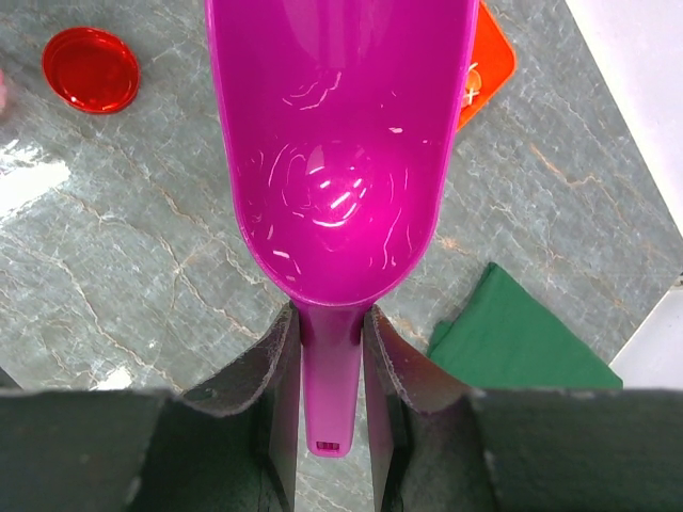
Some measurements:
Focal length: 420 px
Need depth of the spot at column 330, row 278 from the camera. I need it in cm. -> about 12.7cm
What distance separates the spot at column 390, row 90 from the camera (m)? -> about 0.105m
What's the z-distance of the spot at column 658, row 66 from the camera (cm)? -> about 50.2cm
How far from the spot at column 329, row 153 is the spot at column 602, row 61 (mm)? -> about 590mm
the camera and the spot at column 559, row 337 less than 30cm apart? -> nope
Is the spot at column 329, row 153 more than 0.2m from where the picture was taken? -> nope
